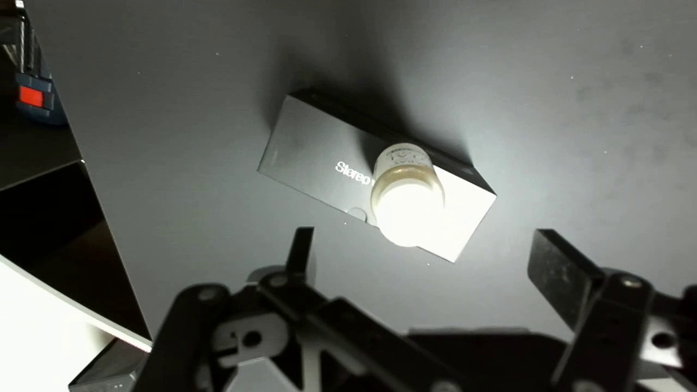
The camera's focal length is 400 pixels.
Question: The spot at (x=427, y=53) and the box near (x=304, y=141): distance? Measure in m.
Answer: I'd say 0.164 m.

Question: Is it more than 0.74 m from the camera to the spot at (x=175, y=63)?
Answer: no

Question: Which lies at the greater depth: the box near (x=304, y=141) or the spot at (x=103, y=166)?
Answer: the spot at (x=103, y=166)

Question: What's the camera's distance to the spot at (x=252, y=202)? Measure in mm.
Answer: Close to 481 mm.

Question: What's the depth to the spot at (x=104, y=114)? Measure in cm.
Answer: About 46.0 cm.

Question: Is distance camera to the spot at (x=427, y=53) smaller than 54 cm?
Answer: yes

